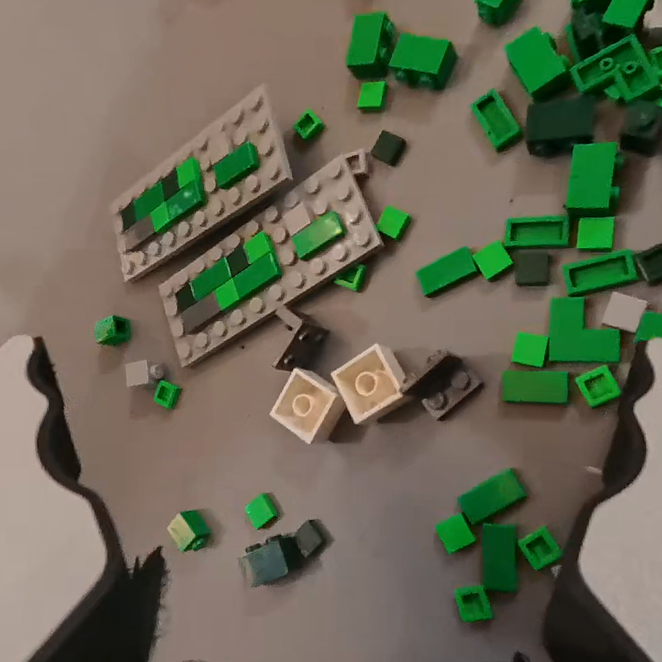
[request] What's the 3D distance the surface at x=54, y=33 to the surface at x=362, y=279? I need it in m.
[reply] 0.194 metres
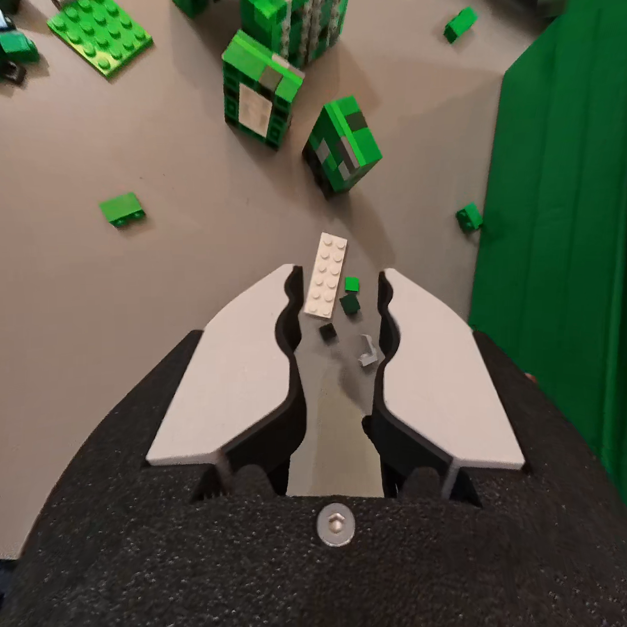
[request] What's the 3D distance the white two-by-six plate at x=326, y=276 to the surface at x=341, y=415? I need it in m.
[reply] 0.082 metres
